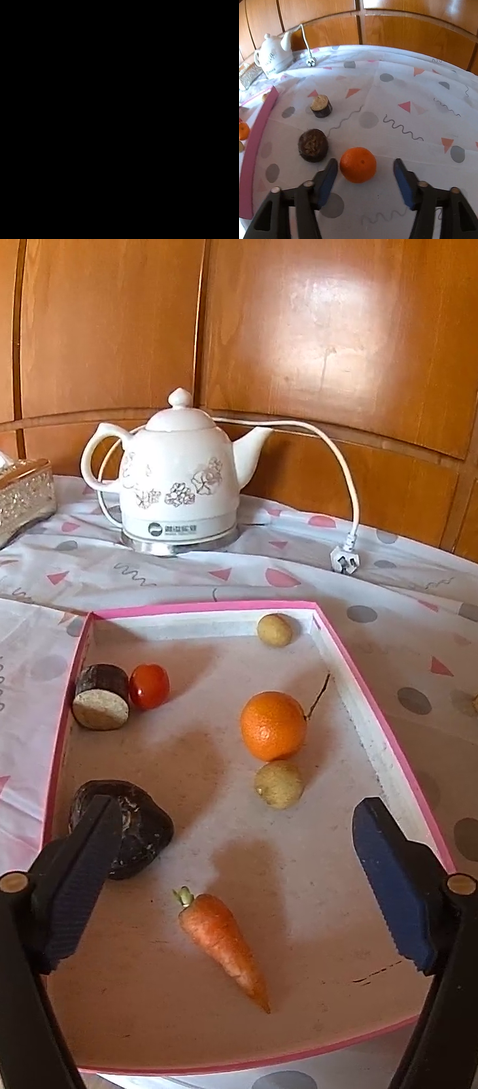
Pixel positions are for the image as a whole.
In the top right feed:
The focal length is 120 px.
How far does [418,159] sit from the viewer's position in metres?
0.130

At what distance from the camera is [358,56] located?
31.4 cm

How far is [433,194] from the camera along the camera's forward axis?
2.12 inches

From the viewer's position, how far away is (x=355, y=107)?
197 millimetres

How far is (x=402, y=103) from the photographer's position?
0.194 m

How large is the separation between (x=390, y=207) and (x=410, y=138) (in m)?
0.095

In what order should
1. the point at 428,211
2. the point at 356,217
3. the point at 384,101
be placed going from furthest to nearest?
the point at 384,101 → the point at 356,217 → the point at 428,211

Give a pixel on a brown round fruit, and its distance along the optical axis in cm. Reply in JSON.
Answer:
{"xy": [313, 145], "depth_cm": 13.3}

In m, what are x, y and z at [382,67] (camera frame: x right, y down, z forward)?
(0.054, -0.120, 0.248)

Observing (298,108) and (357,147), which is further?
(298,108)

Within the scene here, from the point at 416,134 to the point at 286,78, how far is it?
35.8 centimetres

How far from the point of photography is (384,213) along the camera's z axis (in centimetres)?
9.4

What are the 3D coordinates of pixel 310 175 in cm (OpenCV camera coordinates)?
(-6.2, 6.9, 12.7)

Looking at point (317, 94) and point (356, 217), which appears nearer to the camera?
point (356, 217)

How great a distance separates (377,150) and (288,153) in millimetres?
129

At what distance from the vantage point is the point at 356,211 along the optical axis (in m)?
0.098

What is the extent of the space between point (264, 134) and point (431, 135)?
291 mm

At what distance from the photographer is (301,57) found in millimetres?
417
